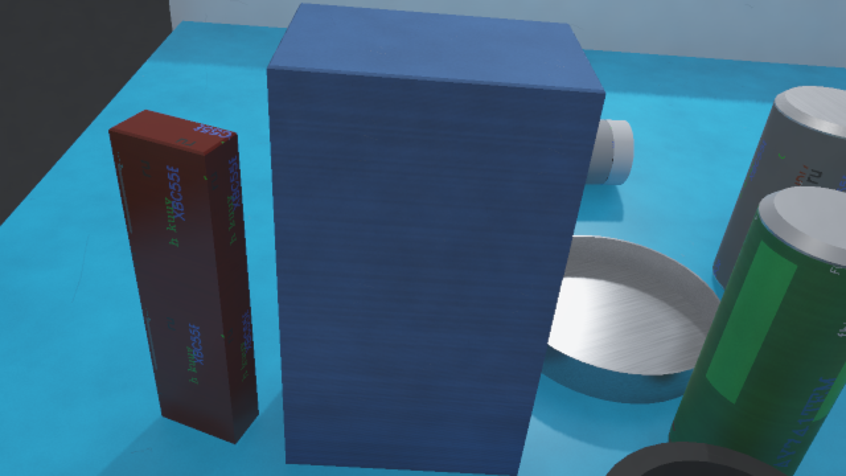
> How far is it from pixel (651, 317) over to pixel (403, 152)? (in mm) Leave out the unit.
239
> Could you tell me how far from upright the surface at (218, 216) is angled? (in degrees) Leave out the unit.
0
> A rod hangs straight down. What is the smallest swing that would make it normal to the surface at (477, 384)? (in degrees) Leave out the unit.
90
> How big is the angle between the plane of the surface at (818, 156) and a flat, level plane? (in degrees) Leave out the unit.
90
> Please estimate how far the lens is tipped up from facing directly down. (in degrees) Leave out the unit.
56
